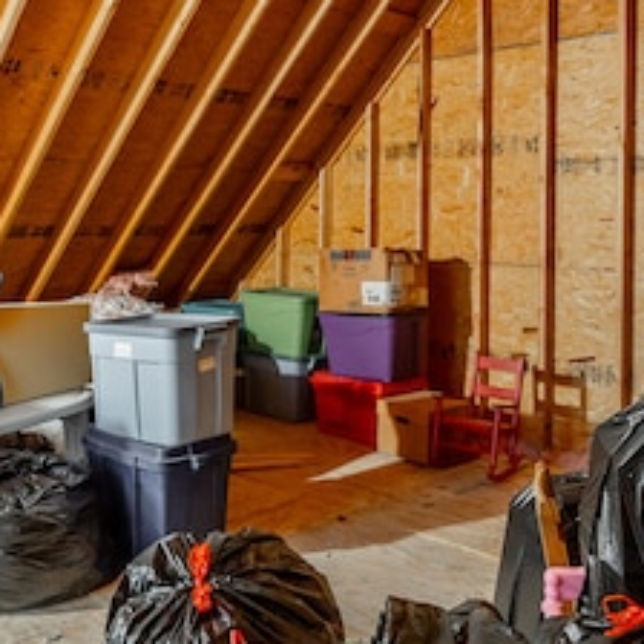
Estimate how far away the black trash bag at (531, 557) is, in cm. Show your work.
Opposite edges: (550, 473), (528, 640)
Real span ~ 39.2 cm
Apparent span = sqrt((550 - 528)**2 + (640 - 473)**2) = 168 px
Focal length ~ 870 px
Depth = focal length * real span / apparent span = 870 * 39.2 / 168 = 203.0 cm
